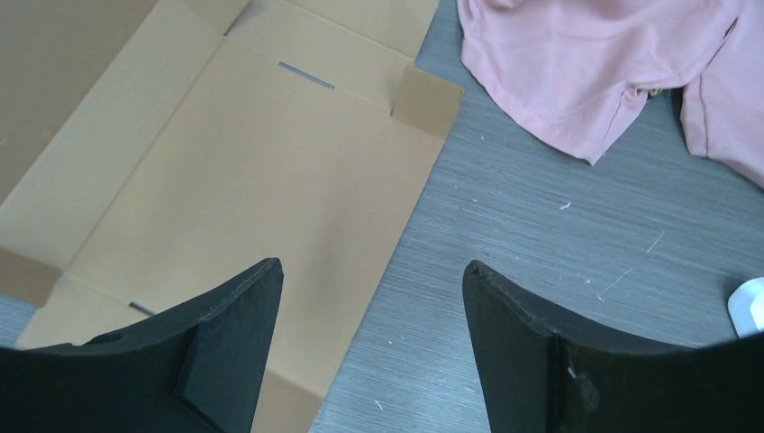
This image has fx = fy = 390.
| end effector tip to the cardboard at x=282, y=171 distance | 23 cm |
